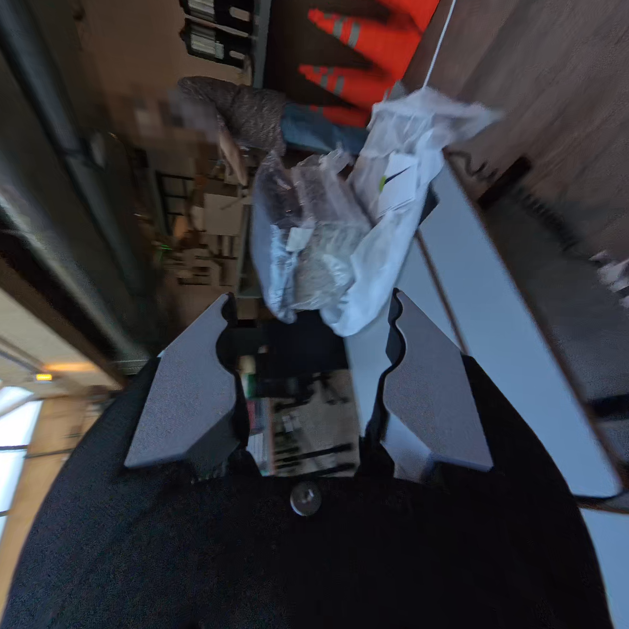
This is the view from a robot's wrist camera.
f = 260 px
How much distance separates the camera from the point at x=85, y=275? 2643 mm.
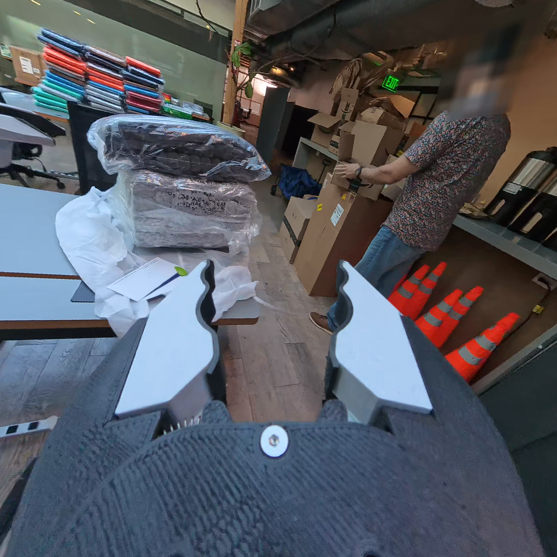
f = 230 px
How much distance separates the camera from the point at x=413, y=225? 1393 mm.
